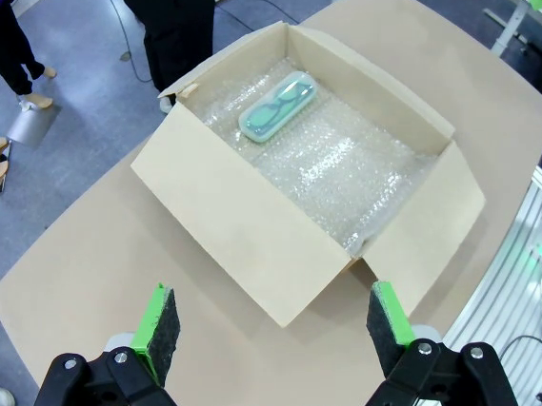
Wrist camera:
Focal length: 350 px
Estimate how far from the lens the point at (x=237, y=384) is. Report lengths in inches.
17.9in
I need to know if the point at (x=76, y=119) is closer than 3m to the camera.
Yes
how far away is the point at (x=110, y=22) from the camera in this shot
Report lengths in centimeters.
198.1cm
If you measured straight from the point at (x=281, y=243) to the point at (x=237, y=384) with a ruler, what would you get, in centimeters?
22.2cm
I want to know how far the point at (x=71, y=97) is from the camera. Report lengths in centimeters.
174.8cm
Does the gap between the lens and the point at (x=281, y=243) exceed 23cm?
Yes
